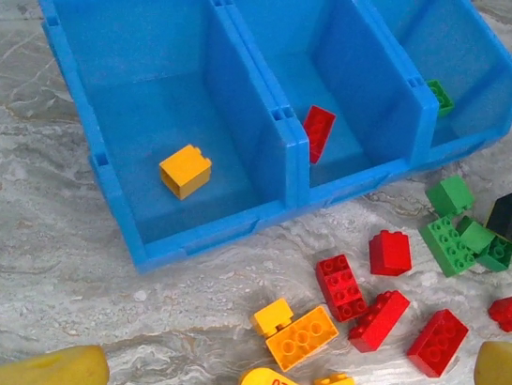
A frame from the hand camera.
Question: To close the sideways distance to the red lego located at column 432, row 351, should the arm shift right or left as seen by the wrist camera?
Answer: right

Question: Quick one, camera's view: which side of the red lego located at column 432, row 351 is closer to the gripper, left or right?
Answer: left

